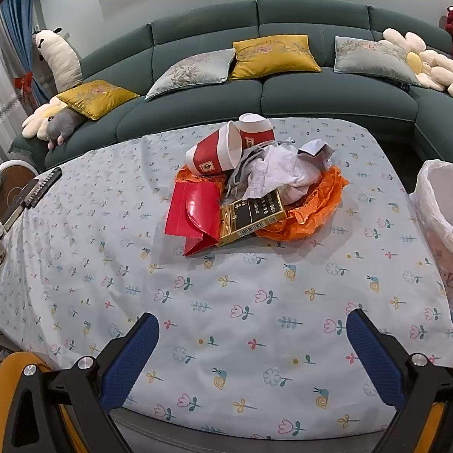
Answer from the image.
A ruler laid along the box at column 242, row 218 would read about 0.081m.
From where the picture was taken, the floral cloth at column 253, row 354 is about 0.207m away.
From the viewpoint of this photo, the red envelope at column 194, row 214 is 0.268m away.
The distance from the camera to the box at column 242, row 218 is 0.282m.
